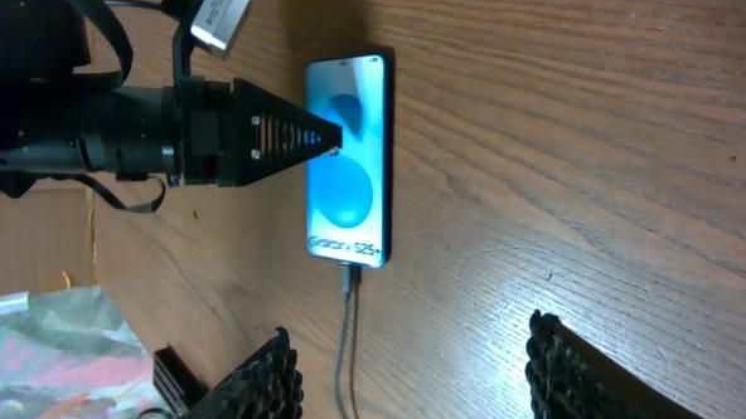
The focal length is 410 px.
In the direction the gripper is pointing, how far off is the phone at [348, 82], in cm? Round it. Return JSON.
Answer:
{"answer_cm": 24}
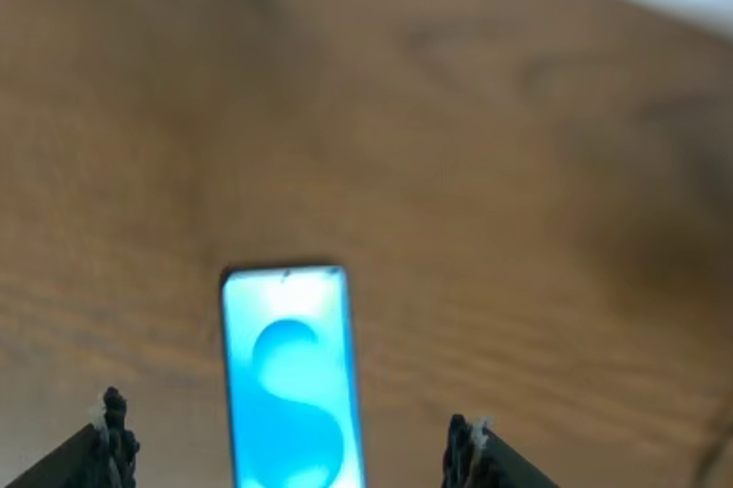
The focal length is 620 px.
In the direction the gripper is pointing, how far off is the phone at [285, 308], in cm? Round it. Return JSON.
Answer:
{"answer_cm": 23}
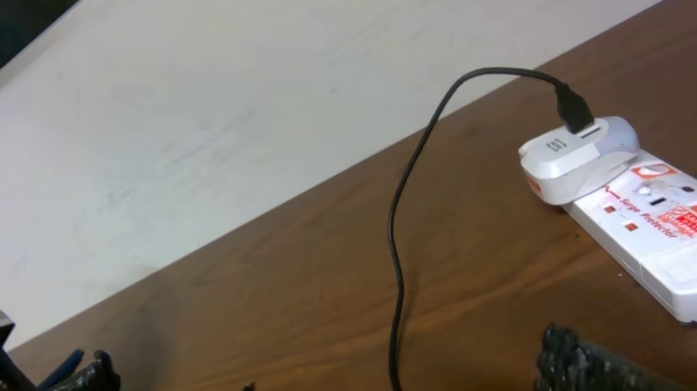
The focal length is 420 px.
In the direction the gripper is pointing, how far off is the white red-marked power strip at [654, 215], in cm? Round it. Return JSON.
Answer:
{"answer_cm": 16}
